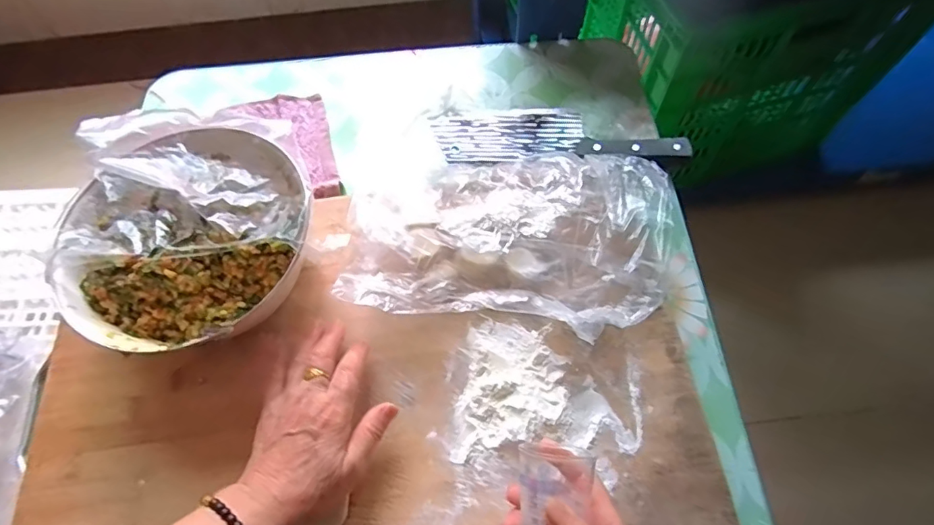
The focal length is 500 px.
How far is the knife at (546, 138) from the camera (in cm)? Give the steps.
Opposite edges: (436, 143), (686, 138)
Actual size across the line of sight ≈ 26.8 cm
Apparent size = √((686 - 436)² + (143 - 138)²) = 250 px
Distance = focal length · actual size / apparent size = 500 · 26.8 / 250 = 53.6 cm
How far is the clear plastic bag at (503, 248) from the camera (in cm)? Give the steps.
Opposite edges: (351, 220), (669, 253)
Actual size across the line of sight ≈ 28.1 cm
Apparent size = √((669 - 351)² + (253 - 220)²) = 320 px
Distance = focal length · actual size / apparent size = 500 · 28.1 / 320 = 43.9 cm
